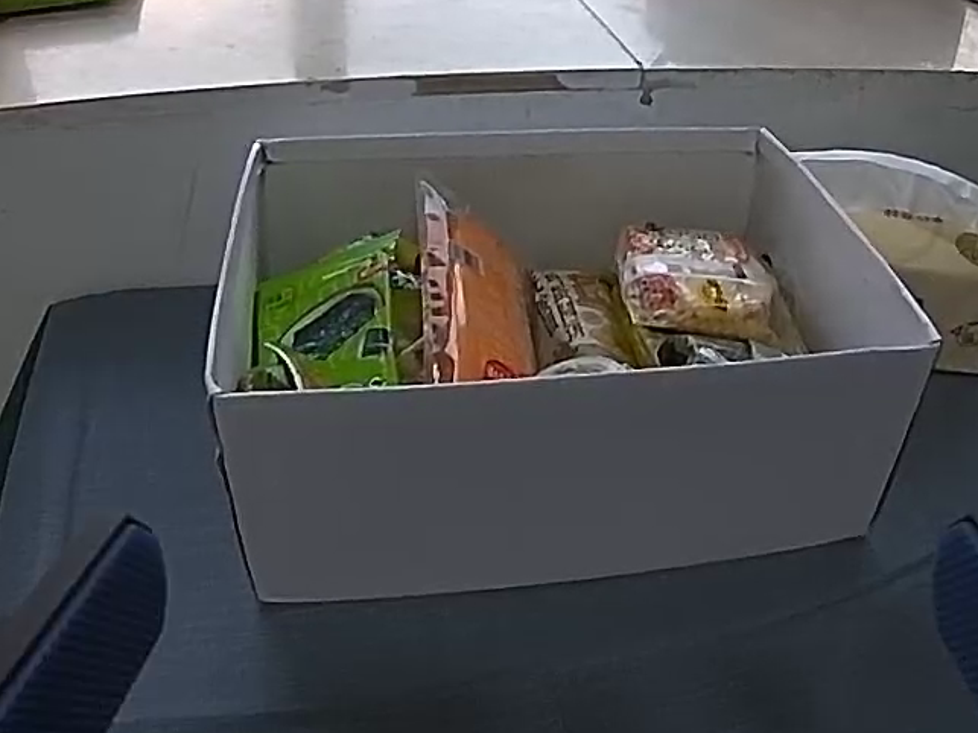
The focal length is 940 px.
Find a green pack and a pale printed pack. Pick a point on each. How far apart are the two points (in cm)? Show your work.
Green pack: pixel (330, 323), depth ≈ 41.7 cm
Pale printed pack: pixel (695, 280), depth ≈ 45.0 cm
Difference across the image ≈ 17.1 cm
Depth difference = 45.0 − 41.7 = 3.3 cm
Total distance = √(difference across the image² + depth difference²) = √(17.1² + 3.3²) = 17.4 cm
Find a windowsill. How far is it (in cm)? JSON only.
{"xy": [422, 3], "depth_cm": 65.2}
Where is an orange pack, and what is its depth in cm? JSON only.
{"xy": [482, 300], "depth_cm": 43.1}
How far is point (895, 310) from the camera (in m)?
0.396
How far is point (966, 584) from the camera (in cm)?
9.9
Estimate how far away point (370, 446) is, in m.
0.327
